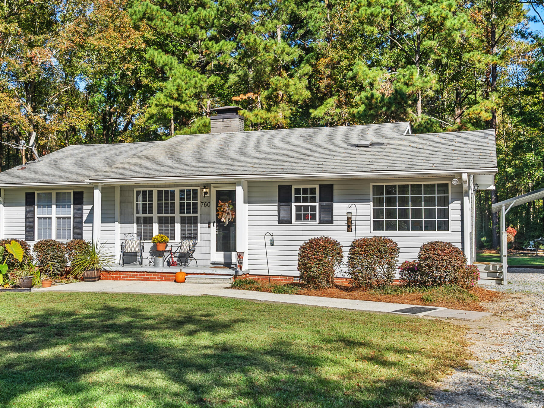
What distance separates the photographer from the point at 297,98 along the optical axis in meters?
24.9

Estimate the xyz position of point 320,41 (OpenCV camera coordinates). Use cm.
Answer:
(256, -862, 2699)

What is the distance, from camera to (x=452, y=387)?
501 centimetres

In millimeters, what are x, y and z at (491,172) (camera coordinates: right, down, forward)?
(4856, -691, 11283)

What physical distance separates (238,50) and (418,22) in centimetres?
930

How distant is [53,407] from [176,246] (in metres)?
11.0

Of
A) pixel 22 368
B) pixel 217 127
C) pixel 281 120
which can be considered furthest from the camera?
pixel 281 120

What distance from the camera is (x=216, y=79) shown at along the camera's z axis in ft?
84.7

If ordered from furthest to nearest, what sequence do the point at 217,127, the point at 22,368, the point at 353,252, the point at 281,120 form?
the point at 281,120
the point at 217,127
the point at 353,252
the point at 22,368

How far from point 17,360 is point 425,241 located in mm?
9326

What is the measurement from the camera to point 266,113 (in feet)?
80.3

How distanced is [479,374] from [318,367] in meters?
1.75

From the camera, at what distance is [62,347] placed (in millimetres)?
6207

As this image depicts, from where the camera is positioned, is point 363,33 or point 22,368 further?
point 363,33

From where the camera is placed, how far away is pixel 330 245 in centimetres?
1165

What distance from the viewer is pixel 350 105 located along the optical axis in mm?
26225

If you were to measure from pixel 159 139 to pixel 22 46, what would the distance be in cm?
815

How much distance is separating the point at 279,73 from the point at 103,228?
14.5m

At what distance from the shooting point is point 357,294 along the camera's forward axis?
11.1 meters

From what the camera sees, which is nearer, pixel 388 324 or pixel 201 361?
pixel 201 361

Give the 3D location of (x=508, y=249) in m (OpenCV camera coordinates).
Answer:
(13.32, 2.59, 28.67)

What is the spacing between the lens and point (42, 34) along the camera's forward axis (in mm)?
25565

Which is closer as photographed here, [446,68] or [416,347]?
[416,347]
